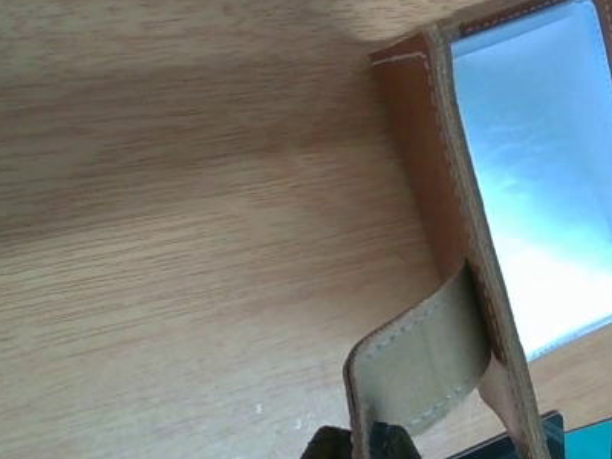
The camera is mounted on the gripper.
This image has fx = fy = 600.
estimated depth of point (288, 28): 14.7 centimetres
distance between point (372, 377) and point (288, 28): 9.1 centimetres
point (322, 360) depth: 16.2 centimetres
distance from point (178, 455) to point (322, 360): 4.3 centimetres
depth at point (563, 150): 16.4 centimetres
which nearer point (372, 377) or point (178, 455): Point (372, 377)
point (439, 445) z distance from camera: 18.1 centimetres
